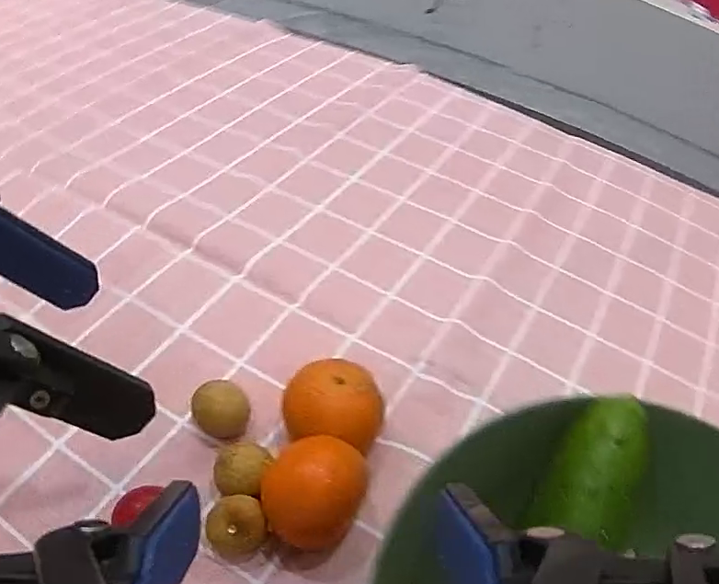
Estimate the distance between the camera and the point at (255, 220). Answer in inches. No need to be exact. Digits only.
17
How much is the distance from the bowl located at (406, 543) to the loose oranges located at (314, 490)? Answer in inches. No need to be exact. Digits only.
2
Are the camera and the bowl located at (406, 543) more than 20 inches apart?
no
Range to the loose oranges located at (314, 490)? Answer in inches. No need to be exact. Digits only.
10
